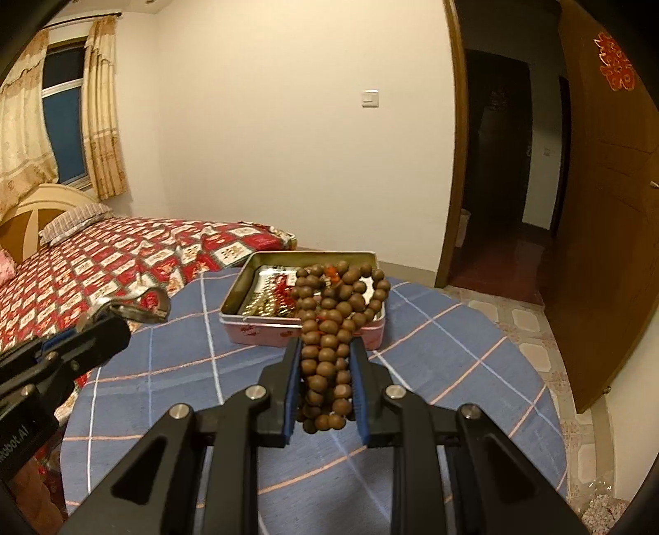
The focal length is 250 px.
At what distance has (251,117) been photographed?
52.06 inches

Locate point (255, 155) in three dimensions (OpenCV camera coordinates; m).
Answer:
(-0.432, -0.812, 1.454)

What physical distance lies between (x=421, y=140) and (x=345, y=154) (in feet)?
1.38

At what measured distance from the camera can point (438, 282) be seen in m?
1.41

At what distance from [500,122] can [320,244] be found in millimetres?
2400

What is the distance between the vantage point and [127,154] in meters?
1.53

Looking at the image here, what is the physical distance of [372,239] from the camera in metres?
1.45

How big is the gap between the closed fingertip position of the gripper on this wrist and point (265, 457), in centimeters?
13.9

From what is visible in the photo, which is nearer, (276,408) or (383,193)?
(276,408)

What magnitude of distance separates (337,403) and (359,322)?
4.0 centimetres

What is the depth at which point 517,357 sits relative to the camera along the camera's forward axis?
0.23m

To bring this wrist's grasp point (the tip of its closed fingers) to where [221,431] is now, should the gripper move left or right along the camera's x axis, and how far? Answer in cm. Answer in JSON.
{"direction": "left", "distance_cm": 2.9}

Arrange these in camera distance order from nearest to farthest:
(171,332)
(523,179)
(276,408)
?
1. (276,408)
2. (171,332)
3. (523,179)

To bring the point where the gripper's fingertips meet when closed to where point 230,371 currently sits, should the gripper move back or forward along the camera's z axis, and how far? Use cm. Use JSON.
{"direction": "forward", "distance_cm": 13.6}

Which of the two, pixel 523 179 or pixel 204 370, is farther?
pixel 523 179

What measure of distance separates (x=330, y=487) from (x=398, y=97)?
140.8 centimetres

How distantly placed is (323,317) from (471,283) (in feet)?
5.40

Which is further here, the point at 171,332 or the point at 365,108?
the point at 365,108

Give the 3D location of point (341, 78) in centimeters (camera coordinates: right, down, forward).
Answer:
(10.3, -107.5, 101.7)

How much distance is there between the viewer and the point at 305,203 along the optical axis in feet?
4.93

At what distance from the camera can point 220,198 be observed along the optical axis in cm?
175.0

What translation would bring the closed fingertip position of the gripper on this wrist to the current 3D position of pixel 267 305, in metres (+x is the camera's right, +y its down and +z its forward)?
(-0.069, -0.005, 0.183)

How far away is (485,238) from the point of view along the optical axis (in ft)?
6.70

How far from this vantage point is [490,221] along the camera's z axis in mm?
2355

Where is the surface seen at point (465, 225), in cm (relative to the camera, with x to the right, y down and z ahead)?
(112.0, -43.5, 171.0)

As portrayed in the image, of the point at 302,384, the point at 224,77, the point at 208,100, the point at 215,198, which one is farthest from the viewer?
the point at 215,198

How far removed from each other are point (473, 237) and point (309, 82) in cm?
190.2
